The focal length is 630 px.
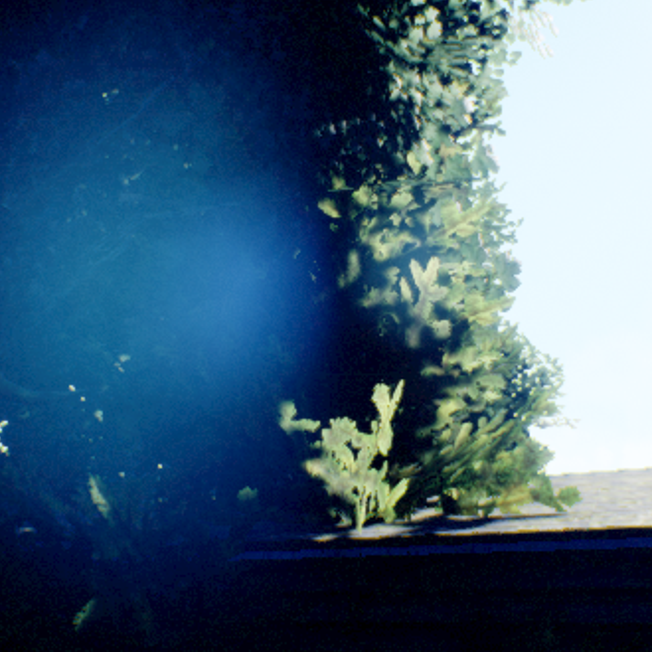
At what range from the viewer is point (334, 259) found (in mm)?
7287

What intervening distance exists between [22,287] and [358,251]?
12.0 ft

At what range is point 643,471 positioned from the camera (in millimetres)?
9747

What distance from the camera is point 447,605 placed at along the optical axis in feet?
18.9

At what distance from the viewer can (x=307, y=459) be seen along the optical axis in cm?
579

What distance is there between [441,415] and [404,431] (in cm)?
48

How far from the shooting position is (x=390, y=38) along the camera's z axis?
7.78 meters

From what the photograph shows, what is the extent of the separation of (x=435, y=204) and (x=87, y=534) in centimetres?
569

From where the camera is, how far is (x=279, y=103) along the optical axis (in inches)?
309

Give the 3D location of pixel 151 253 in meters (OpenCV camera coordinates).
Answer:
(-2.25, -0.94, 8.12)

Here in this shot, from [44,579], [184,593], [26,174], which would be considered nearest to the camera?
[184,593]

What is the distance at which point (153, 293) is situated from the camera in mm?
8011

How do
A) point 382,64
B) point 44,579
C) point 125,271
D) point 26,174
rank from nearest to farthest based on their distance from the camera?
point 44,579, point 26,174, point 382,64, point 125,271

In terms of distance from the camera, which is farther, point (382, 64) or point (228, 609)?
point (382, 64)

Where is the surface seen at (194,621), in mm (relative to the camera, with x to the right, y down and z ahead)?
(-1145, 2559, 5796)

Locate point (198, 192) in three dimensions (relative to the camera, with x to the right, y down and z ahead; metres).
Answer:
(-1.61, -1.70, 7.92)

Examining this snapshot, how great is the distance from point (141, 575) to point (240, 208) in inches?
158

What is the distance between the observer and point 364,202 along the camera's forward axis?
6.75 meters

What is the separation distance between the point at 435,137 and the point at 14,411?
7931mm

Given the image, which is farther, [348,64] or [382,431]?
[348,64]

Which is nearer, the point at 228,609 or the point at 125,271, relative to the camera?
the point at 228,609

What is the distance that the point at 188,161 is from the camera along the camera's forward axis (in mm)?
10353

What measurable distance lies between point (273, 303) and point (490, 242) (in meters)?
11.7
